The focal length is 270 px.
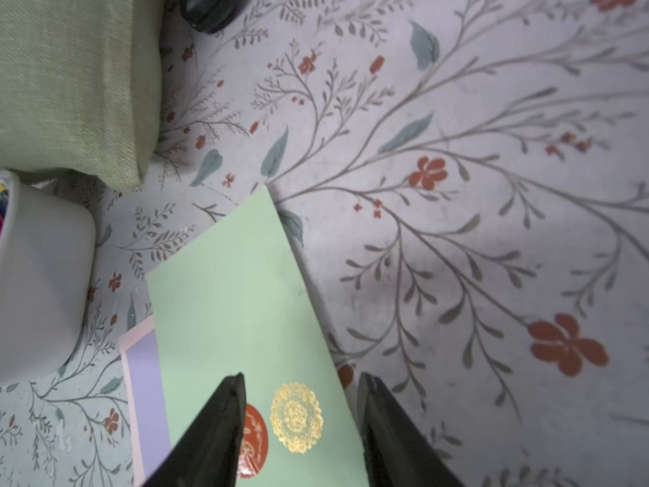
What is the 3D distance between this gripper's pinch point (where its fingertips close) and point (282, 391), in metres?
0.047

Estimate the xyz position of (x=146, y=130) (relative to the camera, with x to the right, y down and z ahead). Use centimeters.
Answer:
(-12.4, -7.3, 17.6)

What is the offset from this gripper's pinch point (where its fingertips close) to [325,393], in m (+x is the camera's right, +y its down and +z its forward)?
(0.008, 0.016, 0.032)

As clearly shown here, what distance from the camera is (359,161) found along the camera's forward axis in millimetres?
145

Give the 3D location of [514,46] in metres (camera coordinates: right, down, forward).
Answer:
(0.084, -0.081, 0.127)

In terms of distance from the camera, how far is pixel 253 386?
14.3 centimetres

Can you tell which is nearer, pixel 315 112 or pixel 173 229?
pixel 315 112

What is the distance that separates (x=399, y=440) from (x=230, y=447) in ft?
0.153

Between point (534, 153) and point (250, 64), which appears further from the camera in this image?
point (250, 64)

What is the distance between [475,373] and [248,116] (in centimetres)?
18.7

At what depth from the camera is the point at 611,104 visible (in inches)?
4.33

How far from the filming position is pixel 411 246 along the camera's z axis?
0.416 feet

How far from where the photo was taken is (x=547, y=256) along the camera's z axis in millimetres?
108

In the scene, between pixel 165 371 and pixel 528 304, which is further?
pixel 165 371

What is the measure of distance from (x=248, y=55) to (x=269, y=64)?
0.025m

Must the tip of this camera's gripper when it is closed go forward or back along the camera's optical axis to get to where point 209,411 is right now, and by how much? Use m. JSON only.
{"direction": "back", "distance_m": 0.021}

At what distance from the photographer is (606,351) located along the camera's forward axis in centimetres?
9.8

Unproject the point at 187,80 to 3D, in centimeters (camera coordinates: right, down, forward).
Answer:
(-12.2, -13.4, 22.8)

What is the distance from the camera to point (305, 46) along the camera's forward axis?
0.178 metres

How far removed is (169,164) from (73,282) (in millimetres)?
124

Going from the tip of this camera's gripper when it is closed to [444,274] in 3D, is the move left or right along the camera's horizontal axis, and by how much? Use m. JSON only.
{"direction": "right", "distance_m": 0.058}

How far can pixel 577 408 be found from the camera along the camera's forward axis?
0.098m

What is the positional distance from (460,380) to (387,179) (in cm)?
8.6

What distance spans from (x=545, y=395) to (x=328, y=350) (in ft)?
0.260

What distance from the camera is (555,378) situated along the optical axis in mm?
101
